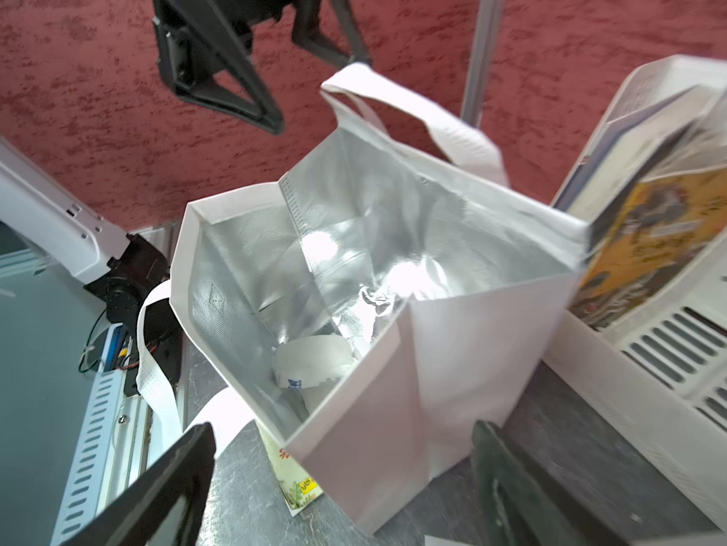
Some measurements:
<question>How should I move, left or right, to get my gripper in line with the yellow book near x=675, y=211?</question>
<answer>Right, that's it.</answer>
<question>What's the approach-axis offset to the yellow book near x=675, y=211 from the fingertips in mm?</question>
<answer>Roughly 235 mm.</answer>
